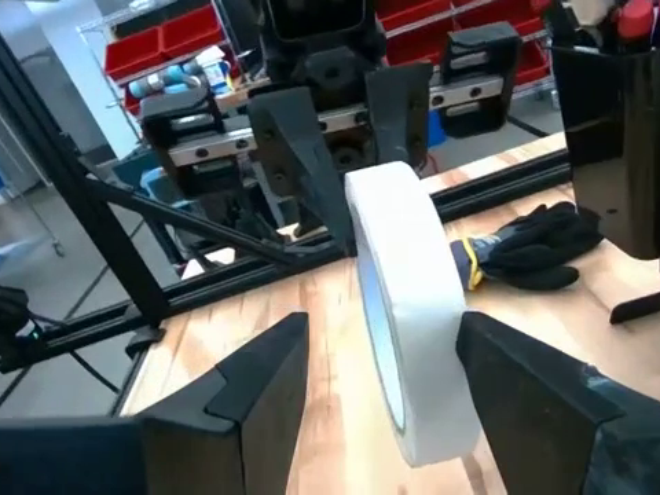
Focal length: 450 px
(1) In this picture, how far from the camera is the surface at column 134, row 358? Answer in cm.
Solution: 62.9
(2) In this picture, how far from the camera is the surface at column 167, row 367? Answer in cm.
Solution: 57.9
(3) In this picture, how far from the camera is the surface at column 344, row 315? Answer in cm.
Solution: 54.1
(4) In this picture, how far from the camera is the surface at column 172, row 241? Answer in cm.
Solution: 262.9
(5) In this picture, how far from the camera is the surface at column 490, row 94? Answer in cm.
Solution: 22.7
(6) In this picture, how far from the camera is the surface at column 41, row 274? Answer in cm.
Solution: 396.2
